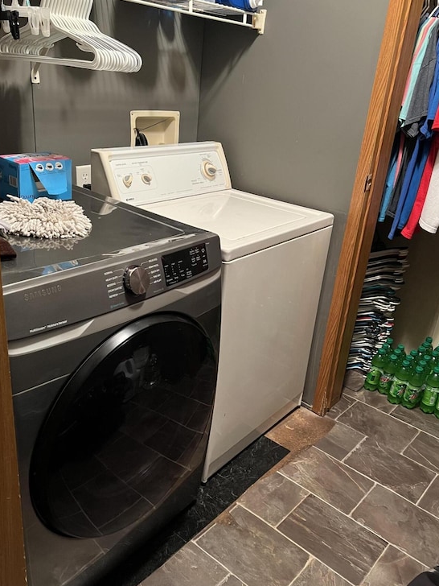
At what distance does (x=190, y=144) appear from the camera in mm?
1942

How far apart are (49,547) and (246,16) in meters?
1.79

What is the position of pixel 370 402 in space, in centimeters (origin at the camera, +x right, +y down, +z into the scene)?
(68, 49, 228)

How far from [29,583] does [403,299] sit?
6.96 feet

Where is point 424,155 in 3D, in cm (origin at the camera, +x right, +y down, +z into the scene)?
(80, -53, 194)

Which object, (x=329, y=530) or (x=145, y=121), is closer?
(x=329, y=530)

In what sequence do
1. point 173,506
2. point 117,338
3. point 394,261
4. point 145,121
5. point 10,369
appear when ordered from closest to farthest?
point 10,369, point 117,338, point 173,506, point 145,121, point 394,261

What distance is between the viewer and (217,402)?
158 centimetres

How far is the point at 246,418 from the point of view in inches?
69.7

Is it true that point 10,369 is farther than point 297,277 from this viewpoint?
No

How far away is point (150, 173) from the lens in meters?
1.75

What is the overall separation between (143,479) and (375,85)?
1.38 m

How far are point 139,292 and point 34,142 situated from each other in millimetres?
844

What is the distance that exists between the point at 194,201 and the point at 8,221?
0.78m

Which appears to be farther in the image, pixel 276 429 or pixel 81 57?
pixel 276 429

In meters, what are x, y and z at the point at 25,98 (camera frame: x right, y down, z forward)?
(-0.60, -0.60, 1.53)

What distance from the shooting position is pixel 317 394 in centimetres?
211

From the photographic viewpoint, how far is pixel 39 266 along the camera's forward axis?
99 cm

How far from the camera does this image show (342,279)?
1.89 metres

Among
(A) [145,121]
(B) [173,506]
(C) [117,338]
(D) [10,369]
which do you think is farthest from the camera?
(A) [145,121]

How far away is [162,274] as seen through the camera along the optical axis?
1130 mm

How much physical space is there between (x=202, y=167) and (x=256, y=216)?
1.27ft

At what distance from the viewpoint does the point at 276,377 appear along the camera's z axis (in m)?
1.85
